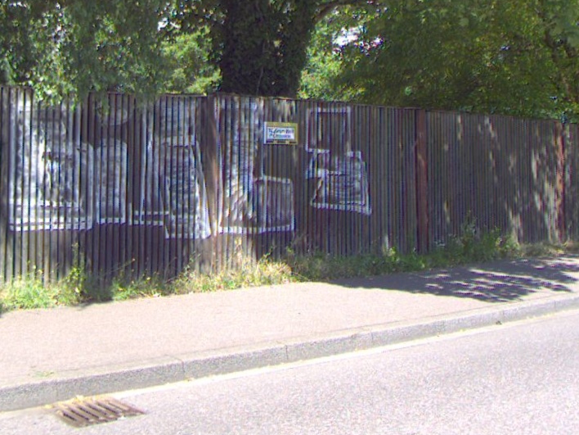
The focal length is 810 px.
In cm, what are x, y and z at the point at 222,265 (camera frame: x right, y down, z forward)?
(-75, 51, 908)

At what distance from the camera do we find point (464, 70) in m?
16.9

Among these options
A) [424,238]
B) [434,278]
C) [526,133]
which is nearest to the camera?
[434,278]

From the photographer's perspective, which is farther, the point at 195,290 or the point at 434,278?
the point at 434,278

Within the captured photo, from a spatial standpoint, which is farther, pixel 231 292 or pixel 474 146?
pixel 474 146

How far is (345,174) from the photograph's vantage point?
35.6ft

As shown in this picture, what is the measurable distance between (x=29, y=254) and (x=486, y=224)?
7.14m

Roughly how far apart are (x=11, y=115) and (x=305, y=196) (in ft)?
13.4

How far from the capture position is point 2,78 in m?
7.43

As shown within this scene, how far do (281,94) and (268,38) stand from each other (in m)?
1.53

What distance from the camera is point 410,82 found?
745 inches

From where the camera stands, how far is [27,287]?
282 inches

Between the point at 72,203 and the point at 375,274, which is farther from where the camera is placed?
the point at 375,274

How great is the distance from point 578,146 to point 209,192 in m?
8.78

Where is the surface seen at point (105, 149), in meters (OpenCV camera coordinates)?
(-1.88, -0.66, 8.15)

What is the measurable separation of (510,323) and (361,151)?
3.63 meters

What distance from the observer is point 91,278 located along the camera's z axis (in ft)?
26.4

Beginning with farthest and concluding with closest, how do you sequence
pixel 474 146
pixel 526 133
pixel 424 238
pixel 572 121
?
pixel 572 121 → pixel 526 133 → pixel 474 146 → pixel 424 238

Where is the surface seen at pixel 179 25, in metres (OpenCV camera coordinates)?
(-1.67, -2.84, 12.33)

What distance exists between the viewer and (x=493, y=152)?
13.6 m

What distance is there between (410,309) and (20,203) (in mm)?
3779

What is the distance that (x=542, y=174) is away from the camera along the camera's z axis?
585 inches

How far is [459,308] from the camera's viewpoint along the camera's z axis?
8.19m
